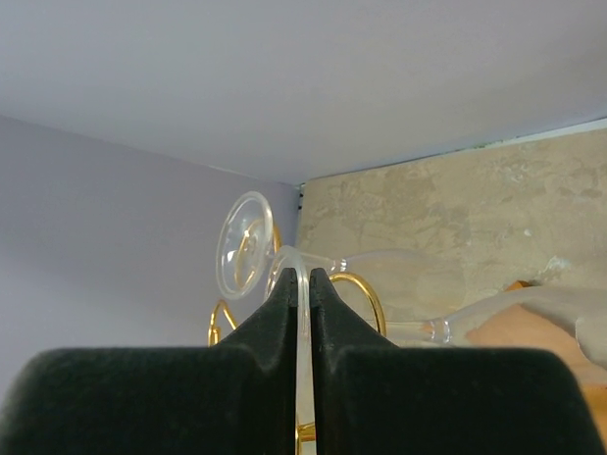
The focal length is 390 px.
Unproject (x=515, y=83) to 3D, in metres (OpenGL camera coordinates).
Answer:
(0.205, 0.139, -0.367)

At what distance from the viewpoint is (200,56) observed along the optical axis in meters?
0.40

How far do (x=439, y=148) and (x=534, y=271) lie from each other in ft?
0.73

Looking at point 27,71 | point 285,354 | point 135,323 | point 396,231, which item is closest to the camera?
point 285,354

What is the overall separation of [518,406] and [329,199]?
0.76m

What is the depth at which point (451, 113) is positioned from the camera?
0.45 meters

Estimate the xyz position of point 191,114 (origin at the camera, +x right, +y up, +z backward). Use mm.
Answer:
(-162, 164, -561)

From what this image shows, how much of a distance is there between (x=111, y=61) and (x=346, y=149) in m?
0.35

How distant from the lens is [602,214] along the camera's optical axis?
1.215 feet

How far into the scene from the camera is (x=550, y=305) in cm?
38.9

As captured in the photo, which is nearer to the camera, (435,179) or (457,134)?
(457,134)

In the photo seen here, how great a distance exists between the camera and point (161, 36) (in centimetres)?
36.8

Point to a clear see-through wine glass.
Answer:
(386, 262)

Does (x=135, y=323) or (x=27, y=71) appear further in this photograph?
(x=135, y=323)

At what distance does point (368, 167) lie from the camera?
27.71 inches

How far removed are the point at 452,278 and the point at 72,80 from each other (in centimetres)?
55.8

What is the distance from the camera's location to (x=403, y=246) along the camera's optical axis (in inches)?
23.37

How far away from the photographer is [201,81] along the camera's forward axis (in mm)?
452
